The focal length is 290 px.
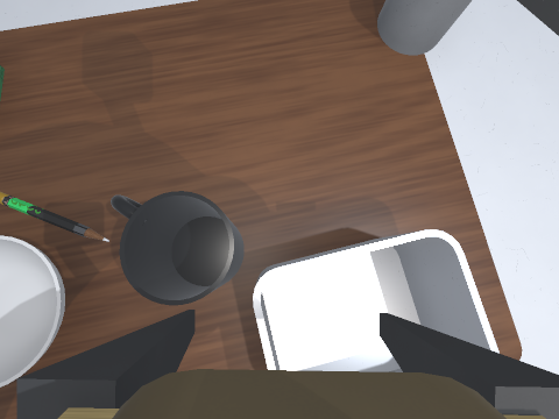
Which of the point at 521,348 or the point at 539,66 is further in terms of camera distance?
the point at 539,66

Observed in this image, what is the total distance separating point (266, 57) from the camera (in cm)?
31.5

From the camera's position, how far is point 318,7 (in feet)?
1.083

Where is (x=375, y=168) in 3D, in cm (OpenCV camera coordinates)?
(9.9, -4.3, 30.0)

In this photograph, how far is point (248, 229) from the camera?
0.924ft

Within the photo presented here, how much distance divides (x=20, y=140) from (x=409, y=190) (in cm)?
40.2

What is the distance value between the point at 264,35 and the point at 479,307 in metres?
0.325

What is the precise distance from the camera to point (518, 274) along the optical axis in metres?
0.290

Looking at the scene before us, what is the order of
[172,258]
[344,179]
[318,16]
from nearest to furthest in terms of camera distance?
[172,258]
[344,179]
[318,16]

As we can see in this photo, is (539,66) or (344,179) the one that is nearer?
(344,179)

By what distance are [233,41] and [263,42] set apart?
3.4 centimetres

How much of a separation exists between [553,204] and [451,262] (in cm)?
19.3

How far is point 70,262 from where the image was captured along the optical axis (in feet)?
0.874

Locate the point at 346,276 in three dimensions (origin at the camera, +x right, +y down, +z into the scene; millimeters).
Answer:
(64, 64, 276)

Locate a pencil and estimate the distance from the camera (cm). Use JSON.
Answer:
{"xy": [46, 215], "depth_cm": 26.3}

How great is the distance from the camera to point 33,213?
263 mm

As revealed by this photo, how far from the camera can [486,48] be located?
1.092 feet

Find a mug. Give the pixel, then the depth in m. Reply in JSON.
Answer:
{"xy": [177, 247], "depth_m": 0.271}

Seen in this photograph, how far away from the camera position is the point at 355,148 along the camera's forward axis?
30.3 cm

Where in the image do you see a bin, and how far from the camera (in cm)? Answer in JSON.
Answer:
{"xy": [353, 297], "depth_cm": 27.3}
